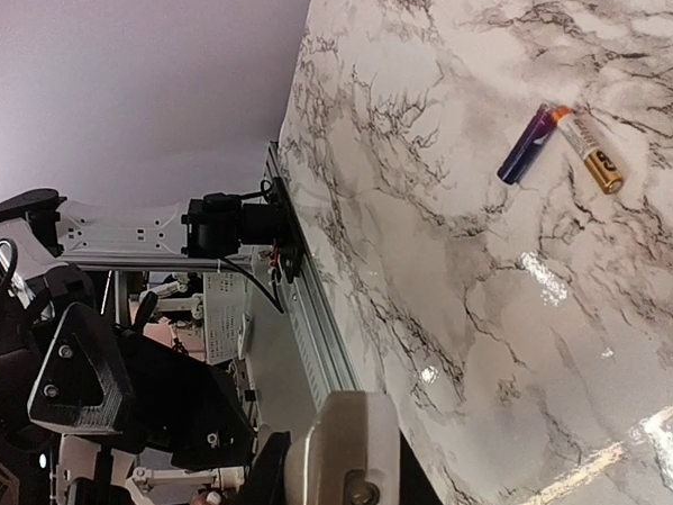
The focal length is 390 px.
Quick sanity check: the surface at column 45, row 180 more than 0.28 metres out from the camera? Yes.
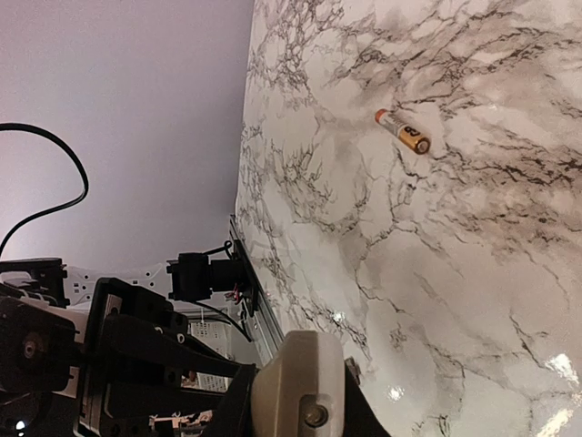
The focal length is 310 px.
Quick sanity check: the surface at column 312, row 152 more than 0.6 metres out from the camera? No.
